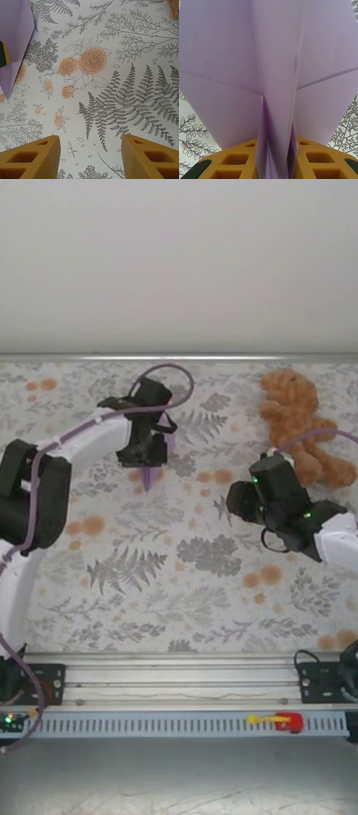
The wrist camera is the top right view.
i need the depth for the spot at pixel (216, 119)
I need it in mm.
about 96 mm
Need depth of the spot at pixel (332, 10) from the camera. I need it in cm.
about 8.9 cm
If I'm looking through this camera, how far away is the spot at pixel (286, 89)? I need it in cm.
about 9.5 cm
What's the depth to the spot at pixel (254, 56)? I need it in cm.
about 8.9 cm
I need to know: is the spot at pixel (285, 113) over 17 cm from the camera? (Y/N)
N
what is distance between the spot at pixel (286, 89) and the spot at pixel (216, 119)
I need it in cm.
about 5.0 cm
